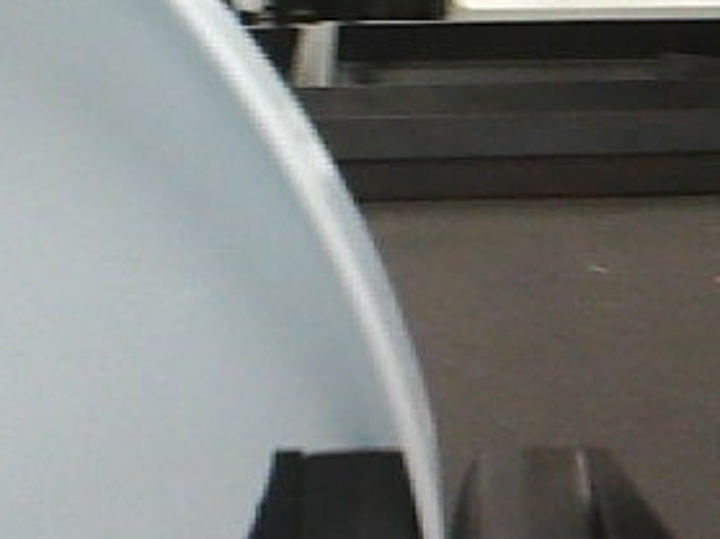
> Guess how far the spot at pixel (272, 292) is from the lens. Use a full sentence.
The spot at pixel (272, 292) is at a depth of 13.2 centimeters.
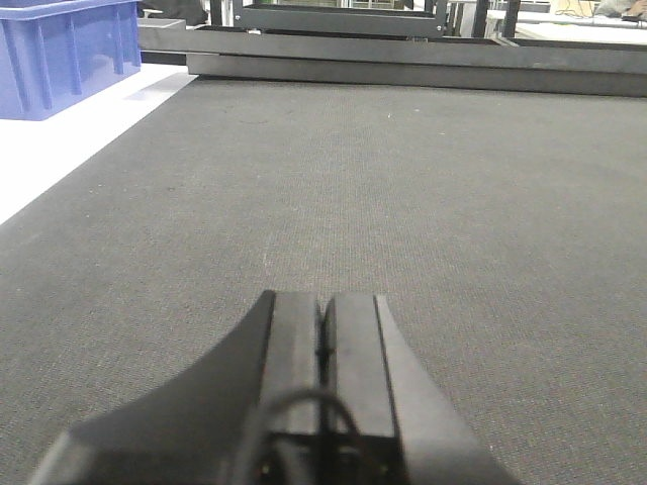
> Guess how far the spot at pixel (15, 22) is from the lens. Use a full sentence.
The spot at pixel (15, 22) is at a depth of 73.3 centimeters.
